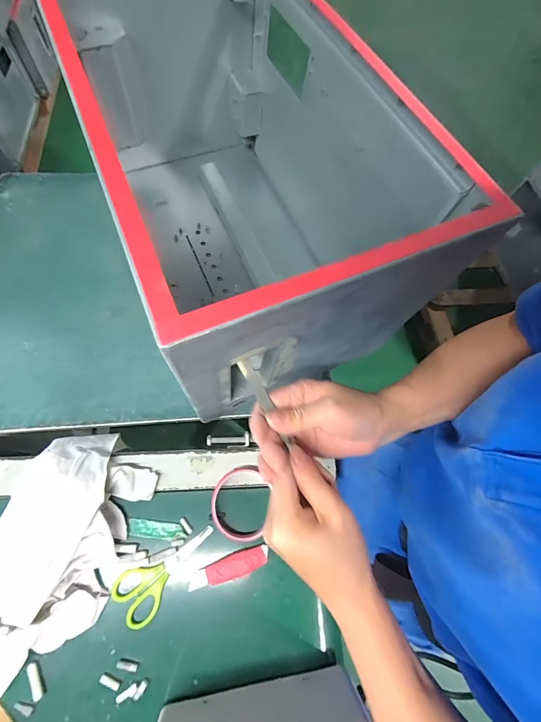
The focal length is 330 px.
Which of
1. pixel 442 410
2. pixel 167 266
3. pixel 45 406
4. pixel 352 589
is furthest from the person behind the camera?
pixel 167 266

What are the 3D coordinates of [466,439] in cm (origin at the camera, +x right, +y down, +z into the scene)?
(14.8, 5.6, 26.1)

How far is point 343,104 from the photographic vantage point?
398 millimetres

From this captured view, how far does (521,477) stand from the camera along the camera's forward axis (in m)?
0.20

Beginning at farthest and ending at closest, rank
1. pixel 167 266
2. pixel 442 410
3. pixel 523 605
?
pixel 167 266, pixel 442 410, pixel 523 605

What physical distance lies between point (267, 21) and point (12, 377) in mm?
660

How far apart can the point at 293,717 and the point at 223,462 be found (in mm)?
249

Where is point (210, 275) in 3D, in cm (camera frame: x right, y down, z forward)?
(-11.0, -15.9, 57.2)

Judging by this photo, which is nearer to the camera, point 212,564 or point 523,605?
point 523,605

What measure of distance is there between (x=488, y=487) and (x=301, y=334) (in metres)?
0.17

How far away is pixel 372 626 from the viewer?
8.67 inches

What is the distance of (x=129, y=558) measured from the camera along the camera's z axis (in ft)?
1.39

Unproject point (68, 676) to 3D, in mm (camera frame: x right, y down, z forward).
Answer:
(-227, 346, 392)

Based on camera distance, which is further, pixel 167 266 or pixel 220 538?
pixel 167 266

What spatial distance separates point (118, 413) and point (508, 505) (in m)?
0.46

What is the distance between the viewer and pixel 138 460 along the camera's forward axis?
0.45m

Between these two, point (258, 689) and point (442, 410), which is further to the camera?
point (258, 689)

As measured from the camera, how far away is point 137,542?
432 mm

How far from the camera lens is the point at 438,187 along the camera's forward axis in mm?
314

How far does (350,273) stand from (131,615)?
18.05 inches

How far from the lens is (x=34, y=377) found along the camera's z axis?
49.2 centimetres

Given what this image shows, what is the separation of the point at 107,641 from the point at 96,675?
0.104 ft

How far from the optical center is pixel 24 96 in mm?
1350
